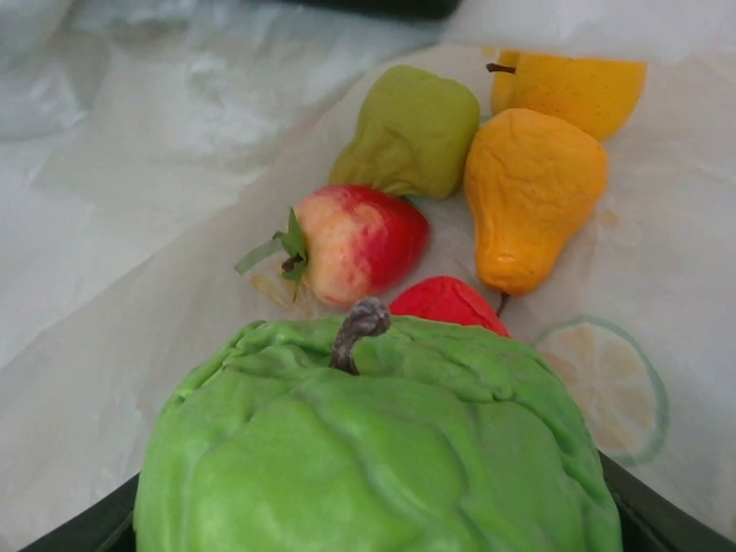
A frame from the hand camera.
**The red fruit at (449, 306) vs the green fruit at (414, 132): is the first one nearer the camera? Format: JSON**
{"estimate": true}

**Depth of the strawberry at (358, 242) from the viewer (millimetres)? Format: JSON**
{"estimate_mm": 202}

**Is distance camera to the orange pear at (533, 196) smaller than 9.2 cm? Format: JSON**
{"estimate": false}

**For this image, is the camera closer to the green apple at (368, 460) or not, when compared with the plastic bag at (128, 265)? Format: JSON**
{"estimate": true}

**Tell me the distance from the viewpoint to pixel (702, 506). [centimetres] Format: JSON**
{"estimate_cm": 16.6}

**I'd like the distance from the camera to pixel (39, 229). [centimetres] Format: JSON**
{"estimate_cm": 28.6}

